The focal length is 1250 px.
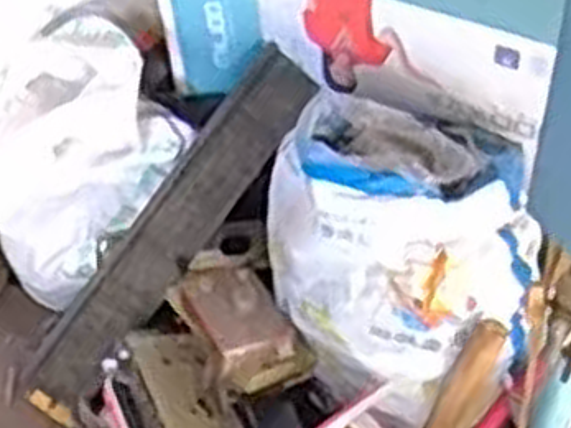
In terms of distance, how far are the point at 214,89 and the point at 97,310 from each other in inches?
11.07

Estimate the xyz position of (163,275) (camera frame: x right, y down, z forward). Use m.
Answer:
(-0.136, 0.069, 1.391)

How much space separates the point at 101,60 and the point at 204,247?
242 millimetres

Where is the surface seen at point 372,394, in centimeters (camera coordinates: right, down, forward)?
(8.4, 17.3, 120.3)

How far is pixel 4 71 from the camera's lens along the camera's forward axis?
1.286 m

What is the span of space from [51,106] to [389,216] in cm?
40.3

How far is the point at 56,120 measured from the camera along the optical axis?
1299 millimetres

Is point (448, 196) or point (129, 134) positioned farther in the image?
point (129, 134)

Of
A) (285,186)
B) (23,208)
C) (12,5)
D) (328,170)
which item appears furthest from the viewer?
(23,208)

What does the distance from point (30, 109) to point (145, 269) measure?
0.226m

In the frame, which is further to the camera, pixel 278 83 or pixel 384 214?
pixel 278 83

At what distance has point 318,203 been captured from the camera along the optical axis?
1094mm

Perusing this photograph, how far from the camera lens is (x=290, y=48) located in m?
1.333

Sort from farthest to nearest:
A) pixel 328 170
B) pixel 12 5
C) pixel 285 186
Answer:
pixel 12 5 → pixel 285 186 → pixel 328 170

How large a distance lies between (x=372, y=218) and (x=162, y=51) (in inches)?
14.99

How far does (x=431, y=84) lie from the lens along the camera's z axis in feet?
4.204

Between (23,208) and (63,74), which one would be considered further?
(23,208)

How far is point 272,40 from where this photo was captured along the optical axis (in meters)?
1.328

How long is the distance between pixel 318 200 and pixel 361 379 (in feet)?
0.849

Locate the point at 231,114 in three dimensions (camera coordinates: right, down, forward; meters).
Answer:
(-0.059, -0.107, 1.351)

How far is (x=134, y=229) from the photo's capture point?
1378 millimetres

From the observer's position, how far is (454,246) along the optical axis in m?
1.134

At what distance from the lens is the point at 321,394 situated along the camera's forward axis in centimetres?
132.4
